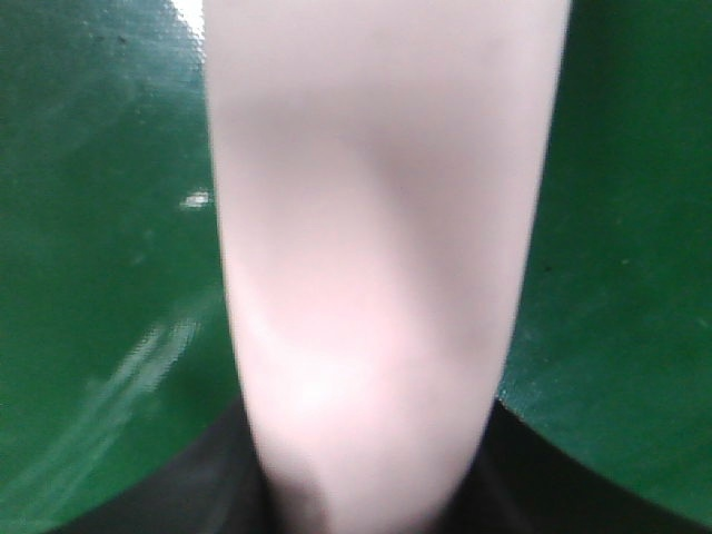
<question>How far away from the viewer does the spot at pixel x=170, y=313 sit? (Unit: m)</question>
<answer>The depth is 0.136 m.</answer>
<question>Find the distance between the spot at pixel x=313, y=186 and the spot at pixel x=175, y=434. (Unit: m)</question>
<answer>Straight line: 0.111 m.</answer>
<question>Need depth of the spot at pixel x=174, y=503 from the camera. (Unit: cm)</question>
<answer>Roughly 6.4 cm from the viewpoint.</answer>
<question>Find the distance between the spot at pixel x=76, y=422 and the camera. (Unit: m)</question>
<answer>Close to 0.151 m.</answer>
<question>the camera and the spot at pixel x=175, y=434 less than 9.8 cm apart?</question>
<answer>nope</answer>
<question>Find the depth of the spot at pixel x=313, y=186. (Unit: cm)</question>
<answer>Maybe 6.8 cm.</answer>
